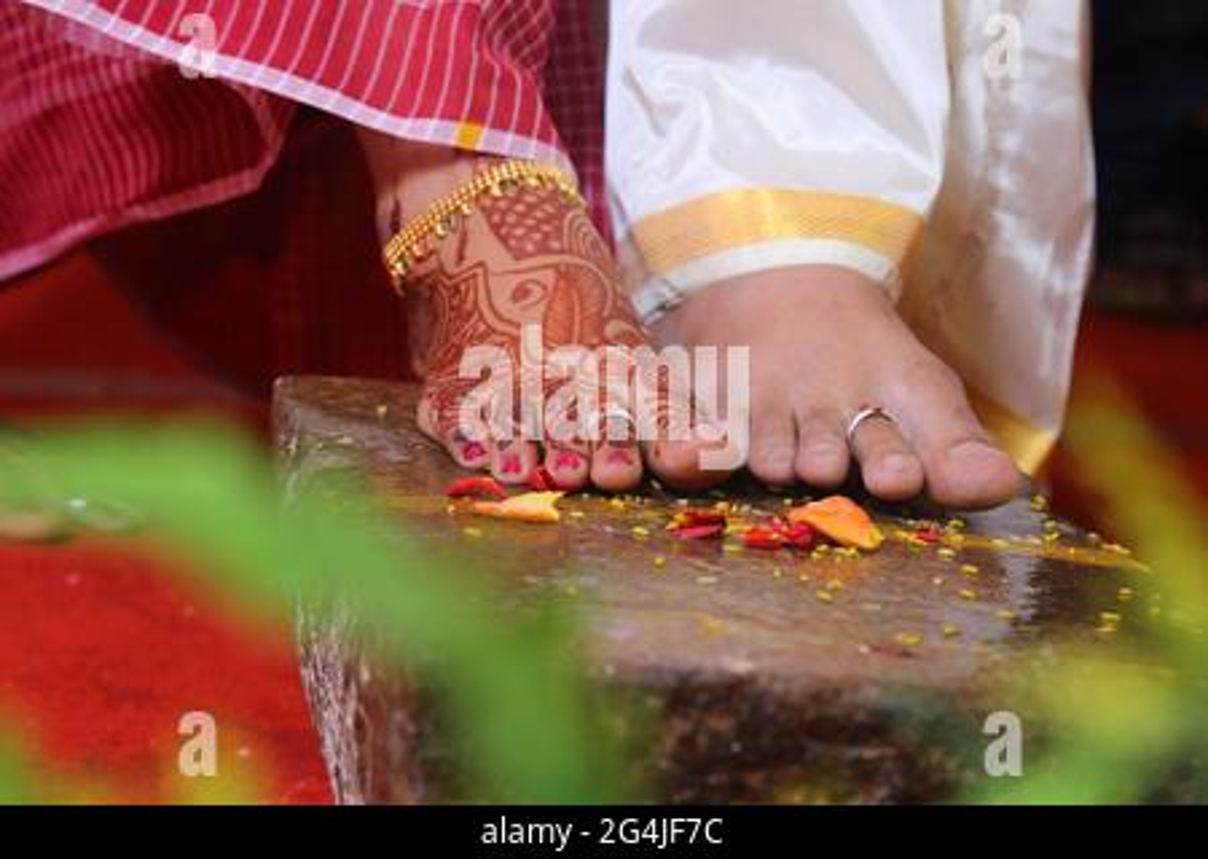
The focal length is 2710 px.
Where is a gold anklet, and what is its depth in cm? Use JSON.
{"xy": [465, 208], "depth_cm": 111.2}
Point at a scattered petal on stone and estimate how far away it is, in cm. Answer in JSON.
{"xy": [524, 508], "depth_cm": 96.4}
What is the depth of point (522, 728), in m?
0.842
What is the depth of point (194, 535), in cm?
128.3
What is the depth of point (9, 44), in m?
1.269
